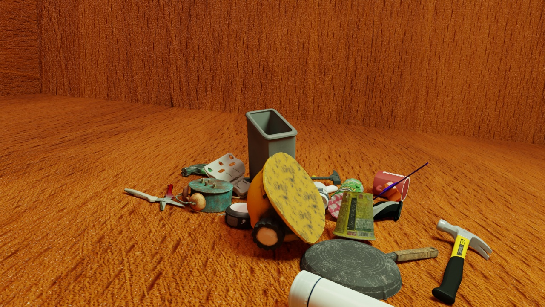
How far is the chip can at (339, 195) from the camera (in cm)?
112.9
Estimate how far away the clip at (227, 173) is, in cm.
118.9
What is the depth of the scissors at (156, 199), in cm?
108.0
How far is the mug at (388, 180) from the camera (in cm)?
128.0
